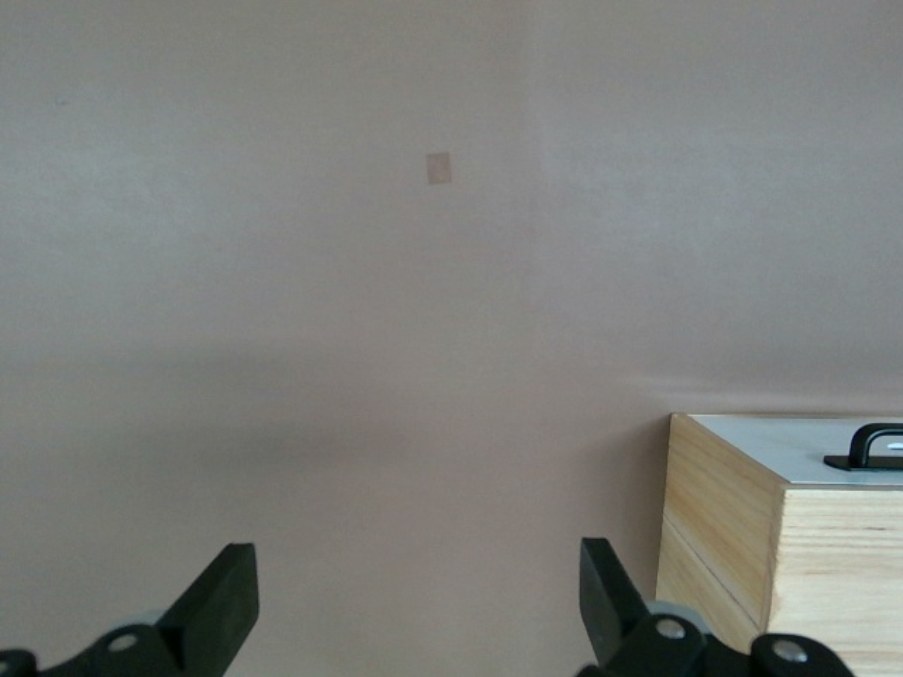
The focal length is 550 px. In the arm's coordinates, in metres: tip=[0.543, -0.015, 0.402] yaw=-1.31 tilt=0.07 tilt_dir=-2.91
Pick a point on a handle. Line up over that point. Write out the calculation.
Handle: pixel (861, 444)
Going straight down, the gripper lands at: (446, 342)
Offset right in the image: about 0.323 m
Offset up in the image: about -0.063 m
Image right, in the arm's axes = (cos(yaw), sin(yaw)) = (cos(-1.31), sin(-1.31)) = (0.258, -0.966)
Image up, in the arm's axes = (-sin(yaw), cos(yaw)) = (0.966, 0.258)
Move = offset right * image right + offset up * image up = 0.323 * (0.258, -0.966) + (-0.063) * (0.966, 0.258) = (0.022, -0.328) m
New position = tip + move = (0.543, -0.015) + (0.022, -0.328) = (0.565, -0.343) m
Length of the move = sqrt(0.022^2 + (-0.328)^2) = 0.329 m
Lined up before the move (within 0.02 m)? 0.329 >= 0.02, so no
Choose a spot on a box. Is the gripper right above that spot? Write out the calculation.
Box: pixel (782, 542)
Going straight down, the gripper lands at: (446, 342)
Offset right in the image: about 0.236 m
Offset up in the image: about -0.116 m
Image right, in the arm's axes = (cos(yaw), sin(yaw)) = (cos(-1.31), sin(-1.31)) = (0.258, -0.966)
Image up, in the arm's axes = (-sin(yaw), cos(yaw)) = (0.966, 0.258)
Move = offset right * image right + offset up * image up = 0.236 * (0.258, -0.966) + (-0.116) * (0.966, 0.258) = (-0.051, -0.258) m
New position = tip + move = (0.543, -0.015) + (-0.051, -0.258) = (0.492, -0.273) m
Length of the move = sqrt((-0.051)^2 + (-0.258)^2) = 0.263 m
Lined up (within 0.02 m)? 0.263 >= 0.02, so no
